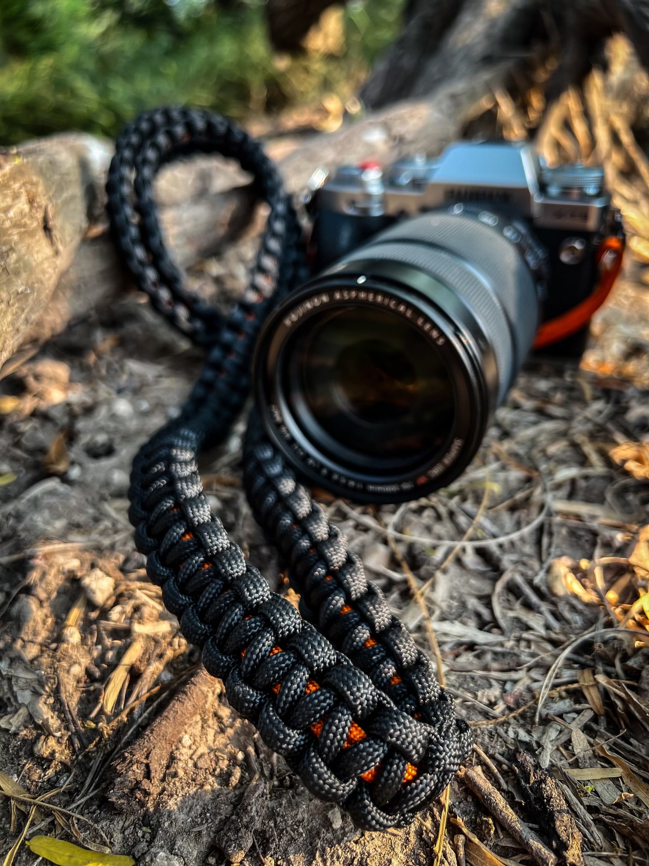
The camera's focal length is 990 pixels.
| camera-to-wood chip at x=121, y=674 distance | 279 millimetres |
| extra depth of the spot at x=327, y=229 over the knotted cord at x=211, y=586 | 134 millimetres |
| the lens filter ring at x=350, y=443 depth (from camera) | 342 millimetres |
| range to the spot at x=58, y=642 | 285 millimetres |
| which nearer the spot at x=268, y=256 vs the spot at x=280, y=632 | the spot at x=280, y=632 |
